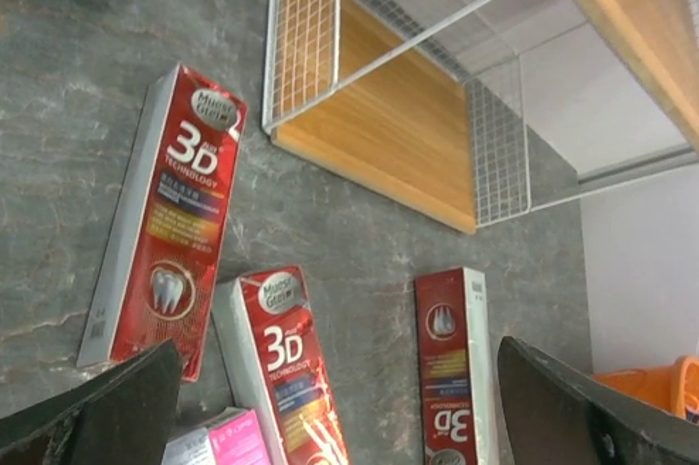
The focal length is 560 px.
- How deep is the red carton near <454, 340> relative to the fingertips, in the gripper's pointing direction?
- 206 millimeters.
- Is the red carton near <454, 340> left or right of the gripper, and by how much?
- 103 millimeters right.
